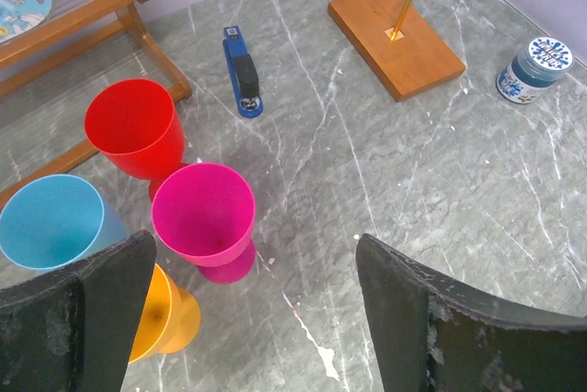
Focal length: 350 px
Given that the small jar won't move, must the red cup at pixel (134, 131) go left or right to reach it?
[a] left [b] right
[b] right
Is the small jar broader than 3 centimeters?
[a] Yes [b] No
[a] Yes
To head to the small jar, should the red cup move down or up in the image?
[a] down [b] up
[b] up
